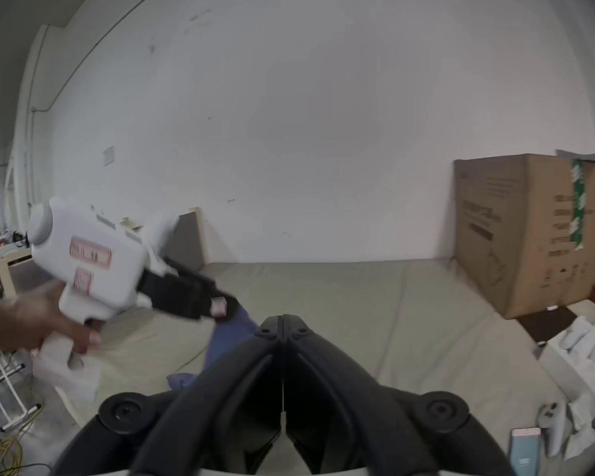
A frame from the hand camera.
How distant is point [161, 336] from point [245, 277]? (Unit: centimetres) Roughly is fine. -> About 54 centimeters
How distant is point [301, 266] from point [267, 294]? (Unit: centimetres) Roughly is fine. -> About 32 centimeters
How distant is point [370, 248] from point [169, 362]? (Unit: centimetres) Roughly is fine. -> About 103 centimeters
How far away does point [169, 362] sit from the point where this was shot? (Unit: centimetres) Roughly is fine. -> About 53 centimeters
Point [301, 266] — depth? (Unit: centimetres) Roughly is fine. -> About 120 centimeters
